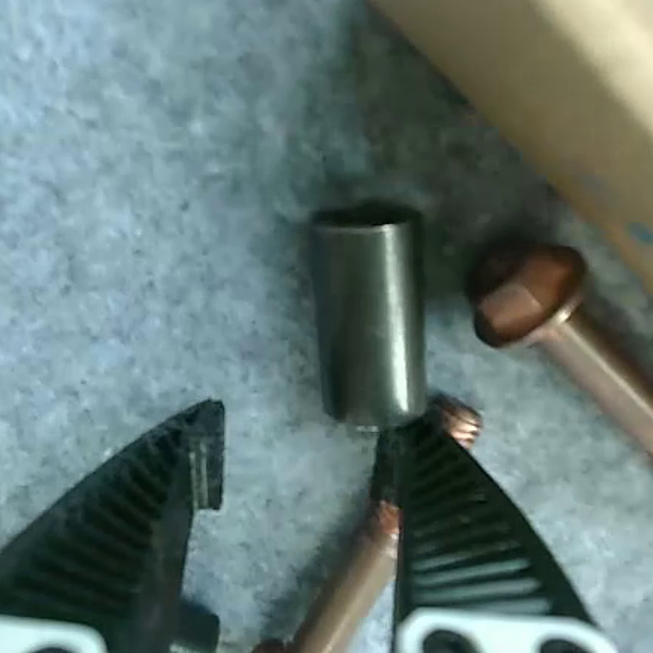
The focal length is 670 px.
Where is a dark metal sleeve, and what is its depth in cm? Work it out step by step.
Position in the image: (369, 319)
Endpoints: (364, 204), (370, 429)
Apparent size = √((370 − 364)² + (429 − 204)²) = 225 px
Real size ≈ 3.8 cm
Distance from the camera = focal length × real size / apparent size = 670 × 3.8 / 225 = 11.3 cm
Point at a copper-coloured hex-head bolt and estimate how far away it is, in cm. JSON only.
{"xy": [596, 369], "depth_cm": 11.5}
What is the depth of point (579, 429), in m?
0.128
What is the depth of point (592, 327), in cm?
11.3
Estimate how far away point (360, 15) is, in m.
0.106
